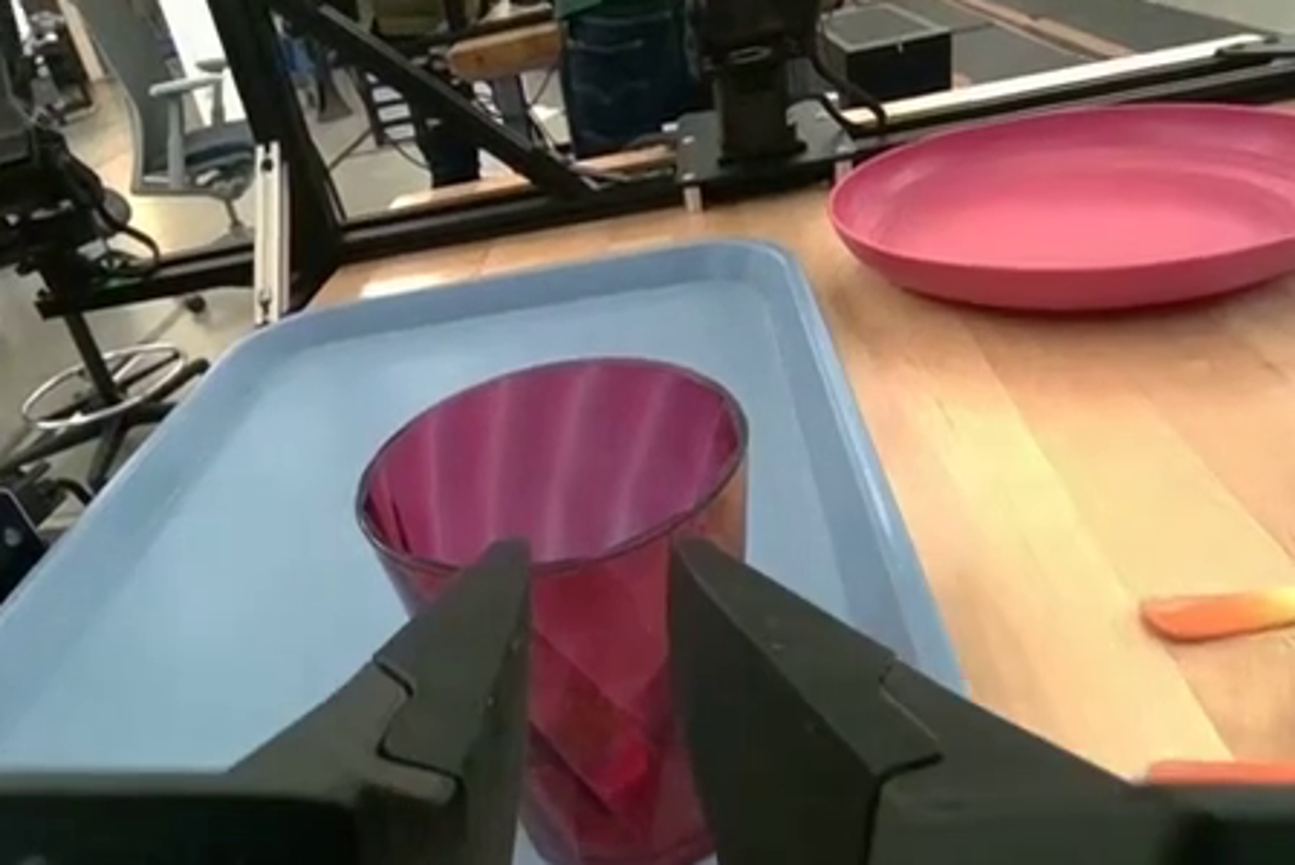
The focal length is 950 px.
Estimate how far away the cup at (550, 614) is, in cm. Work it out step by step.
Actual span ≈ 12.7 cm
Edges: (550, 365), (550, 860)
Span in pixels = 860 - 365 = 495 px
Distance = focal length · actual span / span in pixels = 950 · 12.7 / 495 = 24.4 cm
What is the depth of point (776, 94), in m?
0.681
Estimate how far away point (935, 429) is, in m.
0.395
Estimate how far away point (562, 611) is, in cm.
18.7
